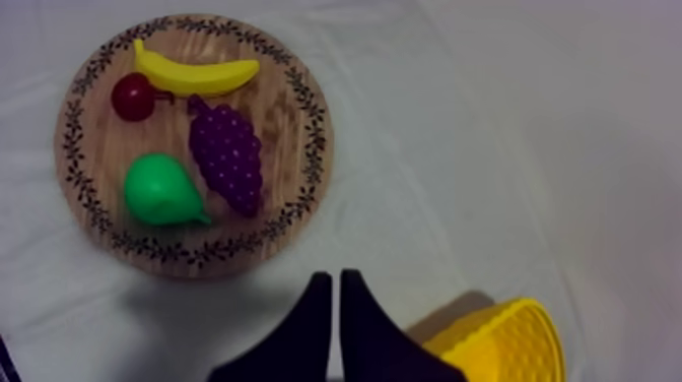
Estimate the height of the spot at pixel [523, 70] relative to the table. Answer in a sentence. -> It's 8.5 cm up.
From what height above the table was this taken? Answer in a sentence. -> The camera is at 38.7 cm.
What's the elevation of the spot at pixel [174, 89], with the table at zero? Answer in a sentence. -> It's 2.0 cm up.
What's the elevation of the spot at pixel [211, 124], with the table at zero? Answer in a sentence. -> It's 4.5 cm up.
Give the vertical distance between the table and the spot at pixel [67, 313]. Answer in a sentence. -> It's 0.0 cm up.
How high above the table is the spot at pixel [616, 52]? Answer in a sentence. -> Its height is 22.2 cm.
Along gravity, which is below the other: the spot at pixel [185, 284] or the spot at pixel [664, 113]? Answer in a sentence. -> It's the spot at pixel [185, 284].
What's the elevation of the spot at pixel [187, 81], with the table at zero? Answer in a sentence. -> Its height is 3.1 cm.
